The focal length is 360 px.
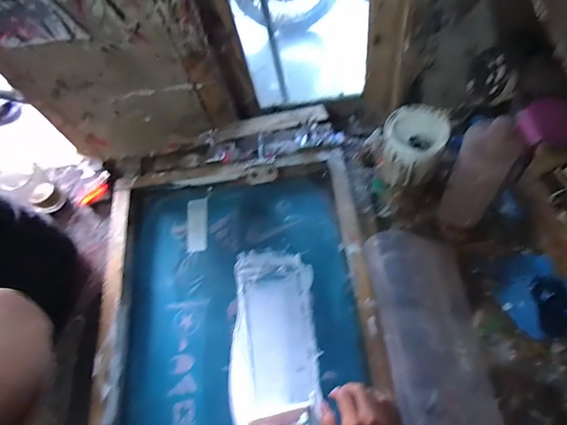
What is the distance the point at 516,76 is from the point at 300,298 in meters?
0.624

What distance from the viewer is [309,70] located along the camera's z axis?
2.076 meters

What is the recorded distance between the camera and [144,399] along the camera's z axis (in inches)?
23.32

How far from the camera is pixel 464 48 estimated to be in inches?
30.69

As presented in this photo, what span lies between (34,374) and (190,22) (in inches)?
24.08

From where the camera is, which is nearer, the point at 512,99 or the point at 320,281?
the point at 320,281

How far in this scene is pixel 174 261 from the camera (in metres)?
0.723

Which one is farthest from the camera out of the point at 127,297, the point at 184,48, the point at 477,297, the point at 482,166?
the point at 184,48

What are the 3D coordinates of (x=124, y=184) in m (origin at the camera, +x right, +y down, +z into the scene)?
(-0.309, -0.052, 0.783)

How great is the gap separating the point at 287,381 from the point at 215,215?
348 mm

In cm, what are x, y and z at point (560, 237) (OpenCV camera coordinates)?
(47.6, 4.3, 56.4)

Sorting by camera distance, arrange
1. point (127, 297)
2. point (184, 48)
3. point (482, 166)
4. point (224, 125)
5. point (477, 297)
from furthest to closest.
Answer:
point (224, 125)
point (184, 48)
point (127, 297)
point (477, 297)
point (482, 166)

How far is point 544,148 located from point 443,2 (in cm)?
33.8

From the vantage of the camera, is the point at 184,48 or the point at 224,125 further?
the point at 224,125

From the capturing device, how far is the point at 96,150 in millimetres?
938

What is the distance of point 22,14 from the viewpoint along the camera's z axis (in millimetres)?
670

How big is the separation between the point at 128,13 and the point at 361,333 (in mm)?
660

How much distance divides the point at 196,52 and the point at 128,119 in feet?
0.780

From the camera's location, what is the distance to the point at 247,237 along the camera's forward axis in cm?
71.6

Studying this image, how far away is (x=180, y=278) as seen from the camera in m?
0.702

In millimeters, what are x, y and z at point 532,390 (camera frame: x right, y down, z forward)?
(379, 271, 488)

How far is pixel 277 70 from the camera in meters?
0.967

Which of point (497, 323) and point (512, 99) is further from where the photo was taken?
point (512, 99)
